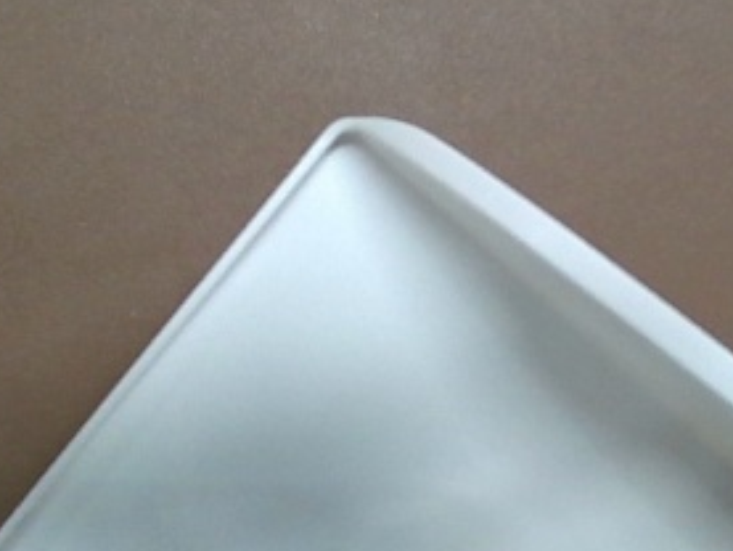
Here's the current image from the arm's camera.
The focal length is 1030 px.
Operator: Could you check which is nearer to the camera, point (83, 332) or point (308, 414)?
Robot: point (308, 414)
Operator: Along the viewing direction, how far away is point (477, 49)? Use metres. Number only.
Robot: 0.237
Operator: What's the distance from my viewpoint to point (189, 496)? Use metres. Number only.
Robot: 0.164
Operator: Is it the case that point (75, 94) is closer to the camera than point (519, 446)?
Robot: No.
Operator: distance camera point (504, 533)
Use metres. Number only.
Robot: 0.161
